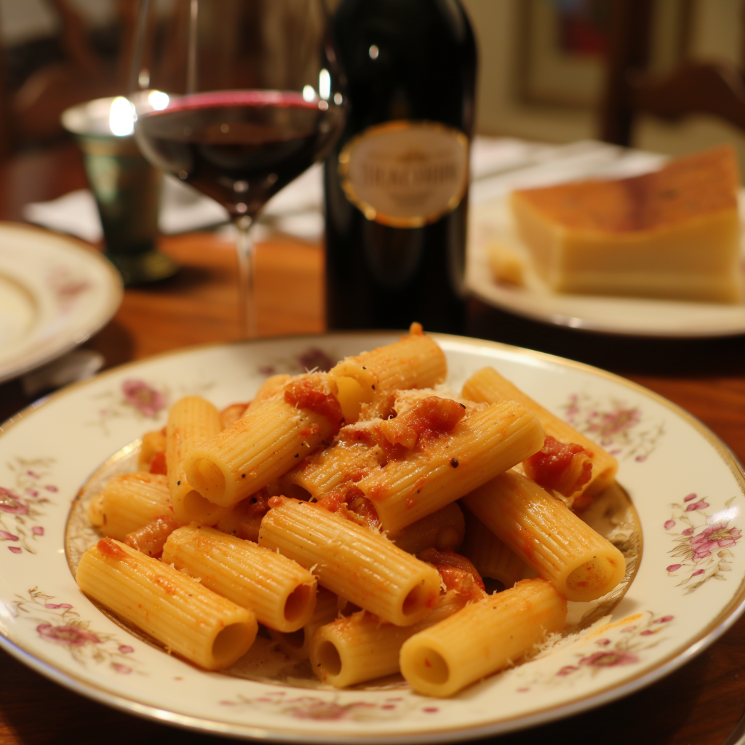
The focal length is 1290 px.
Prompt: closer one? the green glass tumbler / the red wine in glass
Response: red wine in glass

Prompt: How far away from the viewer does the bottle label at (x=406, y=172) sit? [centimetres] Leave out the unit.
Response: 55.5

Prompt: Compare the depth of point (x=437, y=164) and point (x=552, y=214); which is closer to the camera?
Response: point (x=437, y=164)

Prompt: Find the distance between point (x=343, y=193) and the camera. [centimetres] Leave out the unit.
Response: 57.7

Prompt: So how far away from us is point (x=155, y=148) in this picture? [centimetres] Leave out the unit.
Response: 53.5

